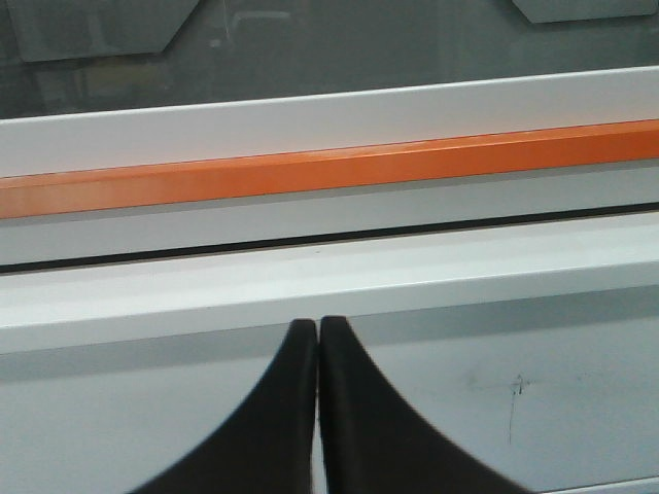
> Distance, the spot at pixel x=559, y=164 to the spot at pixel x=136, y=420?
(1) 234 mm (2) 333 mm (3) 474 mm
2
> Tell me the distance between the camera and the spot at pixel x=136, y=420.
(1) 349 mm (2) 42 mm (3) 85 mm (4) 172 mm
1
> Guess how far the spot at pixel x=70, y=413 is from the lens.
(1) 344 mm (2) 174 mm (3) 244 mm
1
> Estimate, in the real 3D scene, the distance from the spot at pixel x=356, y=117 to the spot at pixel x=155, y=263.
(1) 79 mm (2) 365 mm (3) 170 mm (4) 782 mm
3
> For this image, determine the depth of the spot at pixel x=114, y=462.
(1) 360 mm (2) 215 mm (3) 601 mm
1
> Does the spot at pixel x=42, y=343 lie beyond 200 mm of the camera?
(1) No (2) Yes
2
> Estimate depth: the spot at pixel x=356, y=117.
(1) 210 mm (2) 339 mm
2
